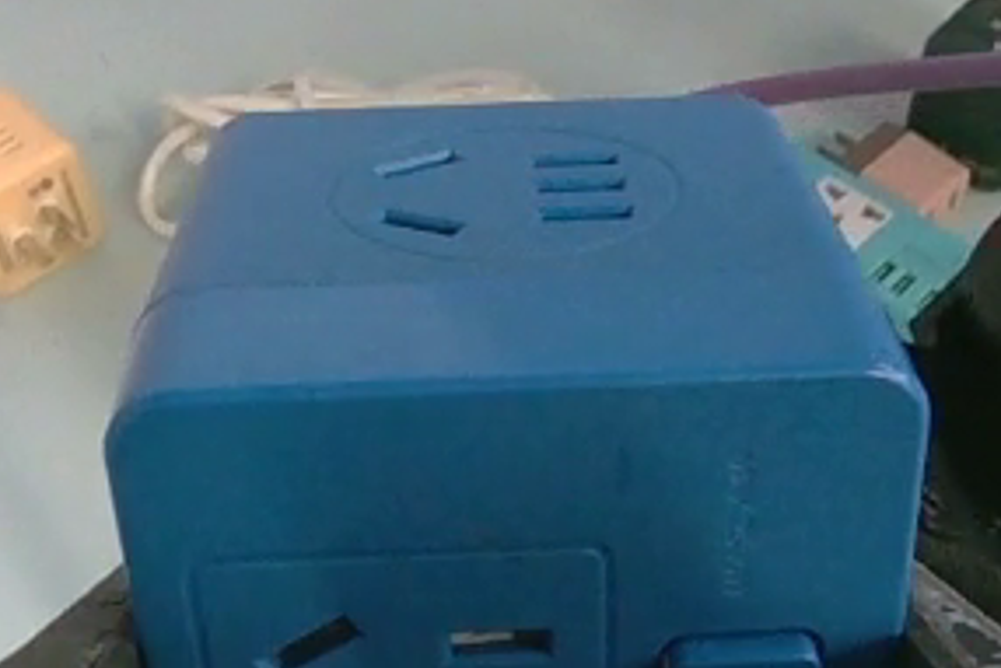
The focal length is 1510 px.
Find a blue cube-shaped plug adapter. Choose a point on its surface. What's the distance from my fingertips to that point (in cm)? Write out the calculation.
Where the fingertips would meet: pixel (538, 571), depth ≈ 14.9 cm
Blue cube-shaped plug adapter: pixel (516, 431), depth ≈ 10.4 cm
Ahead = object depth − fingertip depth = 10.4 − 14.9 = -4.5 cm
Right of the fingertips ≈ -0.1 cm
Down from the fingertips ≈ -1.5 cm
Distance = √(ahead² + right² + down²) = √((-4.5)² + (-0.1)² + (-1.5)²) = 4.7 cm
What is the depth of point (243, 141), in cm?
13.9
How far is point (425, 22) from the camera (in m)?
0.733
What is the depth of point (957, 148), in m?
0.648
